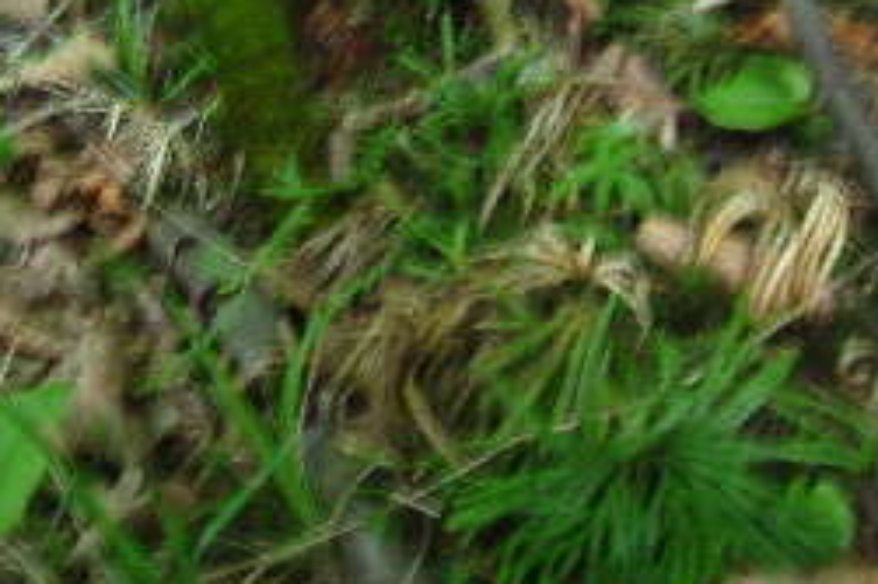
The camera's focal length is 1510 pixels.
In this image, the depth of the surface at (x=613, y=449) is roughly 45.5 centimeters.
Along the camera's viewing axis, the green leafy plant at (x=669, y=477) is 45.1 centimeters out.
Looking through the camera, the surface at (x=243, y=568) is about 46.5 centimeters away.
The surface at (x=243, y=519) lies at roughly 48.1 centimeters from the camera.
